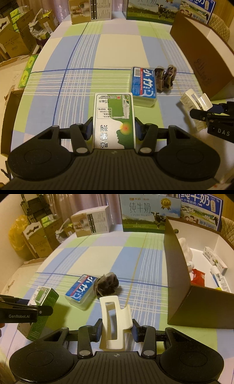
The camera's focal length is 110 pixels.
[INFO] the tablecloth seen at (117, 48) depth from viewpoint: 30.7 centimeters.
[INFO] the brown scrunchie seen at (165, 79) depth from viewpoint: 20.7 centimeters.
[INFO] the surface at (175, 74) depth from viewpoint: 20.1 centimeters.
